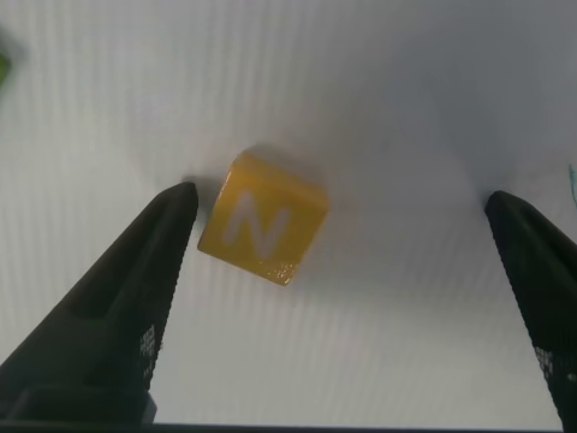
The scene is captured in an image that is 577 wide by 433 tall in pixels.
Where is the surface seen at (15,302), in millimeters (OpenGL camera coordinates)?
(-96, -30, -142)

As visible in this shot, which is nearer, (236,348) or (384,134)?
(384,134)

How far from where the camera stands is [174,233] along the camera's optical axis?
104mm

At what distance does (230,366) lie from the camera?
148 mm

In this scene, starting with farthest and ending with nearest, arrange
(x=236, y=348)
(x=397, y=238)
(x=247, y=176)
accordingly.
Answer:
(x=236, y=348) > (x=397, y=238) > (x=247, y=176)

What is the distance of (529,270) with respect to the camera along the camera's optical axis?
0.096 m

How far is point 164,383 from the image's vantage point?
0.502 ft

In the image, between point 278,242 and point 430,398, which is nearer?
point 278,242

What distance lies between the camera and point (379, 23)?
3.95 inches

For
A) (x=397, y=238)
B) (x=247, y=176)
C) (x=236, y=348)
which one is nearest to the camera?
(x=247, y=176)

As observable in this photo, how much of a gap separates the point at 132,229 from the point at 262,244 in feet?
0.110

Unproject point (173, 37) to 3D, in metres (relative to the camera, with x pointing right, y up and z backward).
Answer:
(-0.030, 0.047, -0.105)

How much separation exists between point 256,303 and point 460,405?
9.3cm

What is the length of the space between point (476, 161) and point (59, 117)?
0.122 metres

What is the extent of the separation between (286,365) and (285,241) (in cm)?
6.2

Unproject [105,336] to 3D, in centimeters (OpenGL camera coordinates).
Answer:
(-3.3, -2.2, -7.3)

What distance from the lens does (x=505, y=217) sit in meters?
0.107

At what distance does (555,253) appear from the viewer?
91 millimetres

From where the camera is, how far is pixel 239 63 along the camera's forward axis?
0.106 metres

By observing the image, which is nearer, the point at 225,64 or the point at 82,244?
the point at 225,64

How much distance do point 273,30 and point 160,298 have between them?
0.243 ft

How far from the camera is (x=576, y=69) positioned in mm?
101

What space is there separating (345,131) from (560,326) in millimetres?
72
